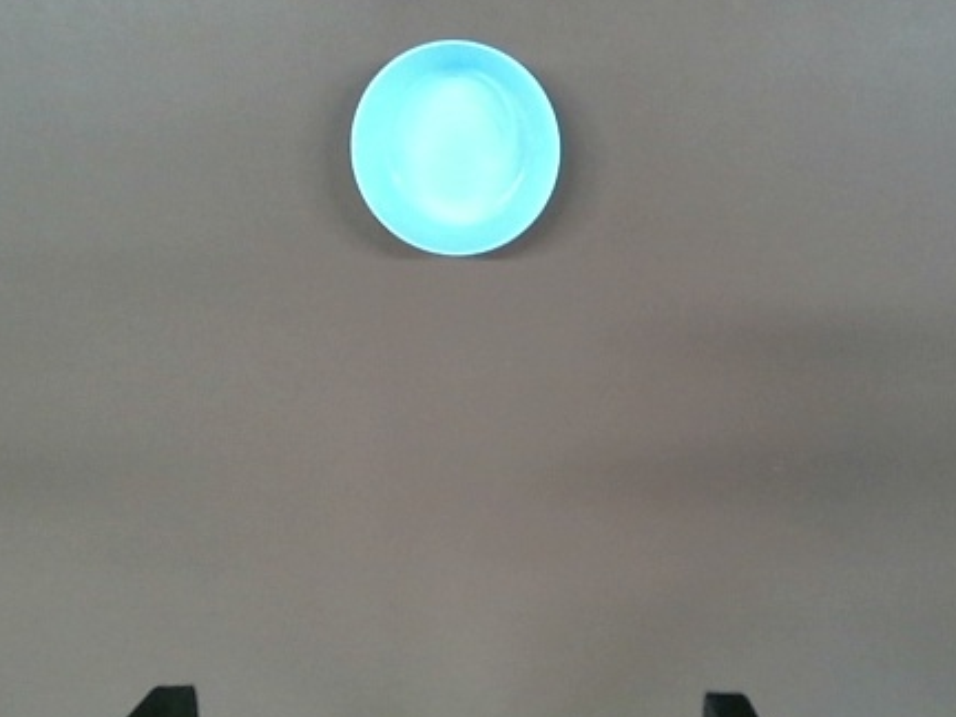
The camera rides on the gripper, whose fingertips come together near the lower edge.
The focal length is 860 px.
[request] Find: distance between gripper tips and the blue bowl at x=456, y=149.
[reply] 16.8 inches.
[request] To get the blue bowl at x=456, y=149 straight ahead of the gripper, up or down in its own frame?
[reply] Up.
